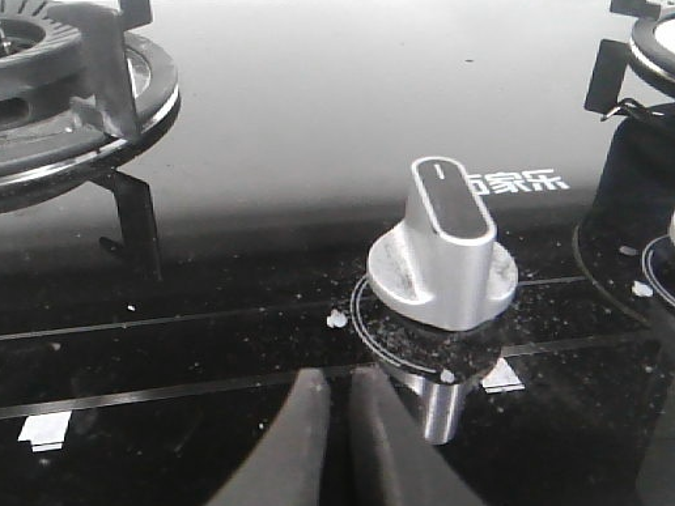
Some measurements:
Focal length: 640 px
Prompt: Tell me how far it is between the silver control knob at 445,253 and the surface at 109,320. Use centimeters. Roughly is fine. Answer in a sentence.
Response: Taking depth into account, the silver control knob at 445,253 and the surface at 109,320 are 10 centimeters apart.

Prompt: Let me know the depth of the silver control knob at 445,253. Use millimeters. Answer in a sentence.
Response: From the viewpoint of this photo, the silver control knob at 445,253 is 163 millimeters away.

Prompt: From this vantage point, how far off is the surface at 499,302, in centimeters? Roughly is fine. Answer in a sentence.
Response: The camera sees the surface at 499,302 at a depth of 18 centimeters.

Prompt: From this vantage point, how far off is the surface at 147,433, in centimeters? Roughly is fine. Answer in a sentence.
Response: In camera coordinates, the surface at 147,433 has a depth of 16 centimeters.

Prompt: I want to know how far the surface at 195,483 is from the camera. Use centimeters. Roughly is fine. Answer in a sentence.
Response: The range from the camera to the surface at 195,483 is 15 centimeters.

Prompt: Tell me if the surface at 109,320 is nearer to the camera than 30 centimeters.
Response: Yes

